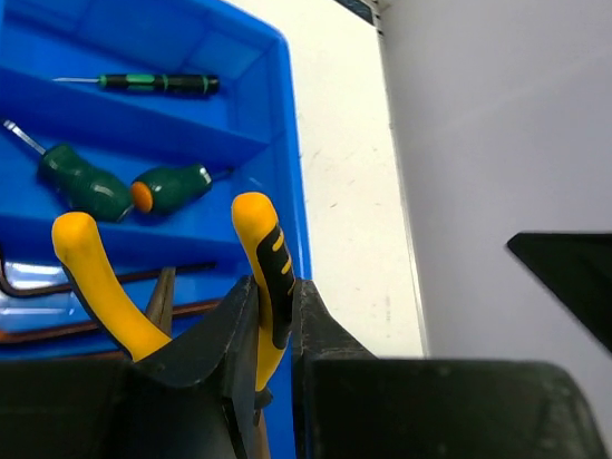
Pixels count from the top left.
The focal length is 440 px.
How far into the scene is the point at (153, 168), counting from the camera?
About 30.1cm from the camera.

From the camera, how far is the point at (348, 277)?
Its depth is about 44.5cm.

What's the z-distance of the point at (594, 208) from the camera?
Somewhere near 44.7cm.

